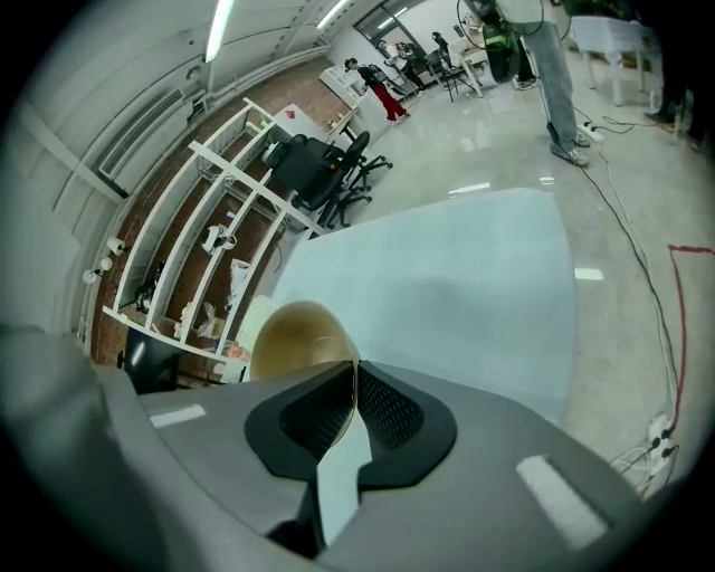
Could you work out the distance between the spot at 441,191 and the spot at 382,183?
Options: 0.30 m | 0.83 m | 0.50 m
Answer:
0.83 m
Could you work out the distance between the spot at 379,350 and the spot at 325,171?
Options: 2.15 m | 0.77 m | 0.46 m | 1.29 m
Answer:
2.15 m
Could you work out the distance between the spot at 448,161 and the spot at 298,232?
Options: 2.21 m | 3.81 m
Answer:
2.21 m
